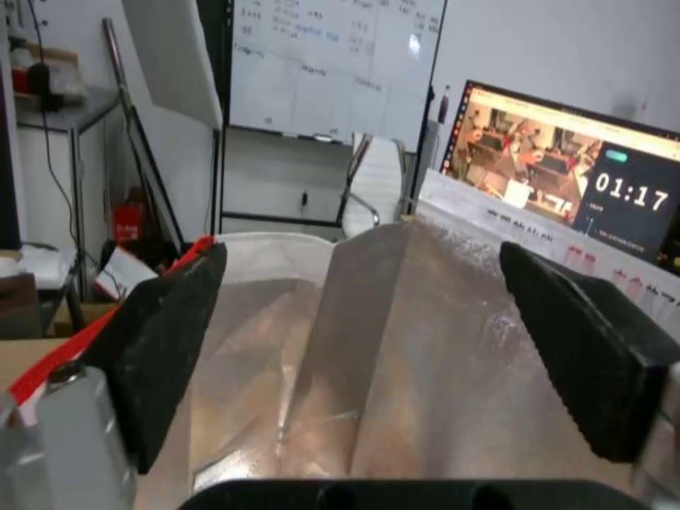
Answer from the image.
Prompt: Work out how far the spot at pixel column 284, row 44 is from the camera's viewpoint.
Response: ~2.5 m

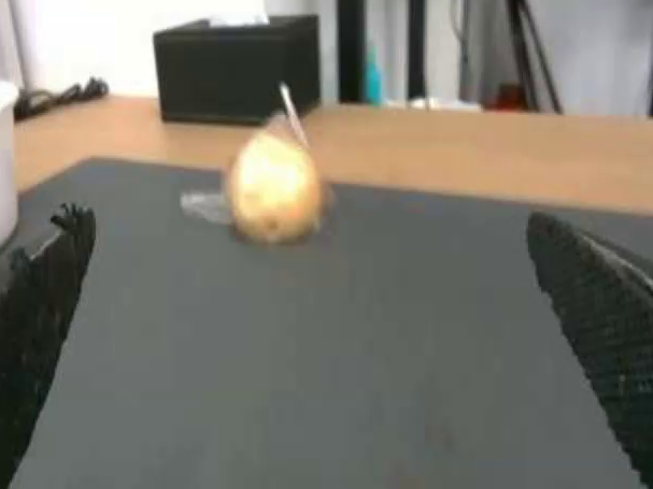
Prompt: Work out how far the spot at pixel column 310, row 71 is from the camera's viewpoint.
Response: ~0.7 m

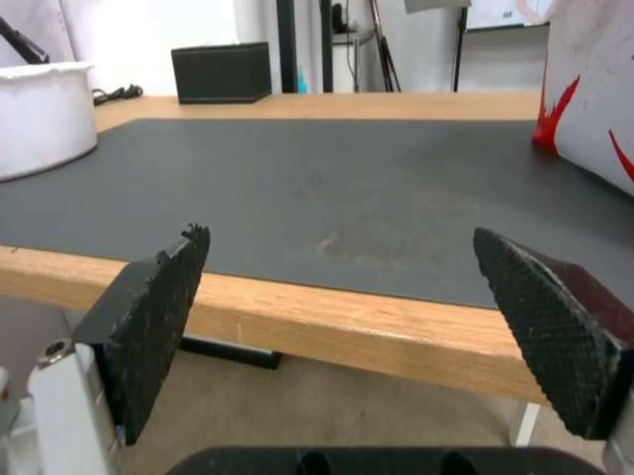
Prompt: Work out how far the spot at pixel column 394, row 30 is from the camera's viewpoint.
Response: ~2.8 m

